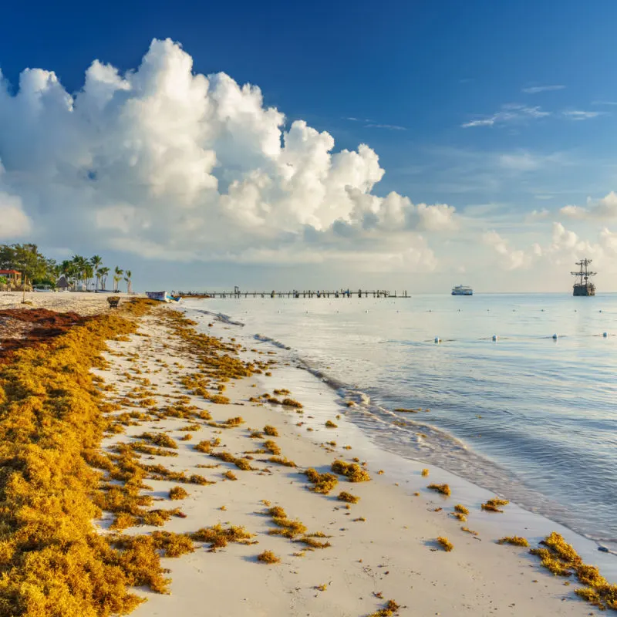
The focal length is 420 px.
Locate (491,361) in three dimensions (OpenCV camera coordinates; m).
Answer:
(16.22, 4.68, 37.28)

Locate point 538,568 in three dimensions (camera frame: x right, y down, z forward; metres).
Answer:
(4.44, 5.00, 8.12)

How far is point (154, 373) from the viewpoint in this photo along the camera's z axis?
23.5 m

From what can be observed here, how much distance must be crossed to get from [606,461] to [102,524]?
15711 millimetres

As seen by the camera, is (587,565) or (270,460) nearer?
(587,565)

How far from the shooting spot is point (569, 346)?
4950cm

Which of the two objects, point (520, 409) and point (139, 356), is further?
point (139, 356)

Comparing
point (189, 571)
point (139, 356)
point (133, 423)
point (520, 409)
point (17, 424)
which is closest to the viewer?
point (189, 571)

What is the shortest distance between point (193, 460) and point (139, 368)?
1364cm

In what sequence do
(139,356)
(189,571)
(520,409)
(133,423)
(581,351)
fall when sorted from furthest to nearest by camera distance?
(581,351) → (139,356) → (520,409) → (133,423) → (189,571)

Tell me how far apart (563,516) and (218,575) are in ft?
28.5

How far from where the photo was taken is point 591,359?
4000 cm

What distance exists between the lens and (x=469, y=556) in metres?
8.34

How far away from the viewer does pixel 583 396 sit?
24797mm

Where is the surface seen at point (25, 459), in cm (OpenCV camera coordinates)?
(-613, 326, 911)

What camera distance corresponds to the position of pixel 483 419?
19.4m

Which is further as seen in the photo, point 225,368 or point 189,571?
point 225,368

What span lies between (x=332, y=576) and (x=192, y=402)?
41.4 feet

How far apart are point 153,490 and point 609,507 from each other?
11757 millimetres

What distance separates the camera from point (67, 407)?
13.4m

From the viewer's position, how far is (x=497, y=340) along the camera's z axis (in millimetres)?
54281

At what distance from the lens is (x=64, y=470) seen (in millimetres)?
9414

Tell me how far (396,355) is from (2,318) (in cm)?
3229
